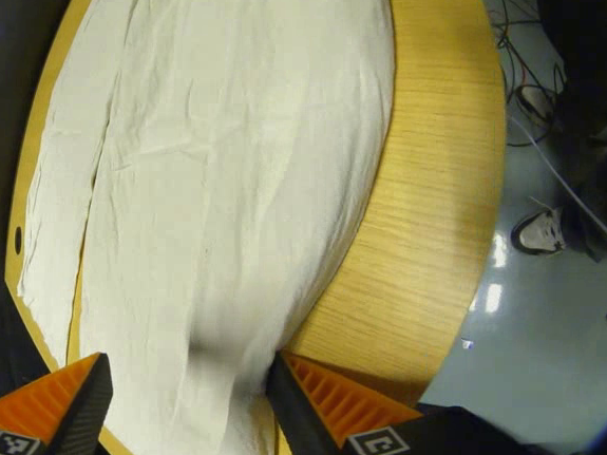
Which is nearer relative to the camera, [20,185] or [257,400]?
[257,400]

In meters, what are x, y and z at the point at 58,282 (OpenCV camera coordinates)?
(-0.265, 0.074, 0.297)

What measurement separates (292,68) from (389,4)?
0.058 metres

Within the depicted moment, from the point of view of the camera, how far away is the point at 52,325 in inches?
12.25

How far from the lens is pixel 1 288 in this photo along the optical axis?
1.574 ft

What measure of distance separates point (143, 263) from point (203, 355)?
0.082 meters

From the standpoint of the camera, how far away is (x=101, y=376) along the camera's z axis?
108 mm

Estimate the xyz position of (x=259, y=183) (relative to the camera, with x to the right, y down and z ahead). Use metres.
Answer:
(-0.019, -0.022, 0.147)

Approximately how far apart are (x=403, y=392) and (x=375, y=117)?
0.116 m

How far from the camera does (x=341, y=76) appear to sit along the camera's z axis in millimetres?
124

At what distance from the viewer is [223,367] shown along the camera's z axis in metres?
0.156

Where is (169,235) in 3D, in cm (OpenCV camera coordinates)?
(-7.7, 0.6, 18.5)

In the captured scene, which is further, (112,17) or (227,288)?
(112,17)

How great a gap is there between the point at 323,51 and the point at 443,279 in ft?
0.366

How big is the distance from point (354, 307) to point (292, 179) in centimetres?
6.2

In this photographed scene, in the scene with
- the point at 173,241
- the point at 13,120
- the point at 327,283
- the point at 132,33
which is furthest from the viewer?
the point at 13,120

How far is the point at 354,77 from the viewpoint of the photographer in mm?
121

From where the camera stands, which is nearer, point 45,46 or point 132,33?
point 132,33

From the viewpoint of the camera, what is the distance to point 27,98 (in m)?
0.458

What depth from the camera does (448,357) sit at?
10.8cm

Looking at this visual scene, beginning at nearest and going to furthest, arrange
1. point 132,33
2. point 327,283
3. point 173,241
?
point 327,283, point 173,241, point 132,33

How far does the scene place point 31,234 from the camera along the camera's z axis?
1.200ft

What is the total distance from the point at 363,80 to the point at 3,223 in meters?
0.705
